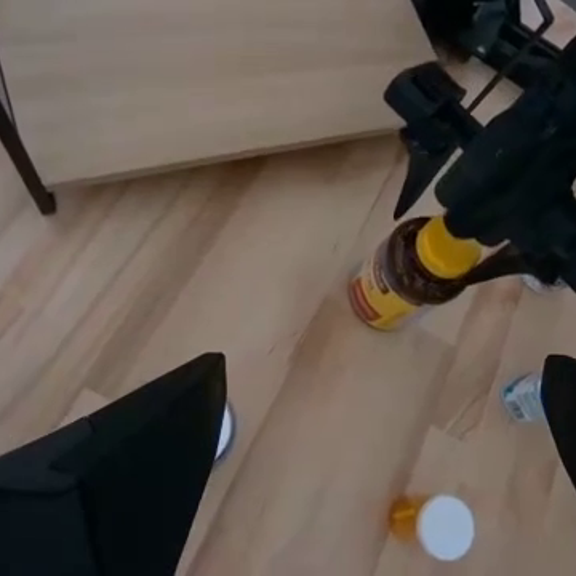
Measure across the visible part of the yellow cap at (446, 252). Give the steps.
True size: about 4.6 cm
Edges: (418, 232), (470, 270)
Size in pixels = sqrt((470 - 418)^2 + (270 - 232)^2) = 64 px
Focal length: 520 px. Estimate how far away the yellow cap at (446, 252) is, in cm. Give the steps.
Distance = focal length * true size / size in pixels = 520 * 4.6 / 64 = 37.4 cm
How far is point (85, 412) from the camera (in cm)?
39.2
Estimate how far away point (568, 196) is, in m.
0.277
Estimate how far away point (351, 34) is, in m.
0.521
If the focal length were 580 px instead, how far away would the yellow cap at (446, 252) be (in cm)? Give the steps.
Distance = focal length * true size / size in pixels = 580 * 4.6 / 64 = 41.7 cm
